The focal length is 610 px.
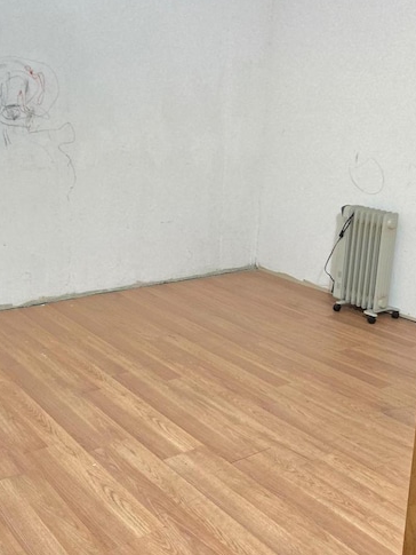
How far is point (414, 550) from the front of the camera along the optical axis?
1.05 m

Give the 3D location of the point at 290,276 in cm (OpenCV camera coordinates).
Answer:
(67, -2, 512)

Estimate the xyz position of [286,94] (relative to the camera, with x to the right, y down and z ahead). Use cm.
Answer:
(62, -147, 488)

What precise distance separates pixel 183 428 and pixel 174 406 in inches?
7.6

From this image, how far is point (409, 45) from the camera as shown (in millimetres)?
4024

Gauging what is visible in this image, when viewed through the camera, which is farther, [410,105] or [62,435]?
[410,105]

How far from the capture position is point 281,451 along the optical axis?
2687 mm

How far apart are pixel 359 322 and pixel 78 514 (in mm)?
2607

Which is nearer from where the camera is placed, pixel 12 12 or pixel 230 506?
pixel 230 506

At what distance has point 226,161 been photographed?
16.3 feet

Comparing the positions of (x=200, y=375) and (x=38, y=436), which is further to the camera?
(x=200, y=375)

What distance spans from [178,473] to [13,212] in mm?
2197

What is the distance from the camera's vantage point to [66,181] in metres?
4.10

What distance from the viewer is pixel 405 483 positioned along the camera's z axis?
2.53 meters

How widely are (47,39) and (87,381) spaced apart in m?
2.19

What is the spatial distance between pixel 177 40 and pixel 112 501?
3.32 m

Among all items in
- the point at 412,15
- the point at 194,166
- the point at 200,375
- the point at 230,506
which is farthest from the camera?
the point at 194,166

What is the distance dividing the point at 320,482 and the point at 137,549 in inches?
31.5

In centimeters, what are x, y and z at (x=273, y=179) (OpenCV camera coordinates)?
(54, -82, 512)

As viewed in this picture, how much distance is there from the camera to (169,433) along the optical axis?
2.75m

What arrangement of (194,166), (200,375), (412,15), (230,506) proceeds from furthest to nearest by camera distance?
(194,166) > (412,15) > (200,375) > (230,506)

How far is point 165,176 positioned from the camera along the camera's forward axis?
15.1ft

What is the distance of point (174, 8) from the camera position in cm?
429
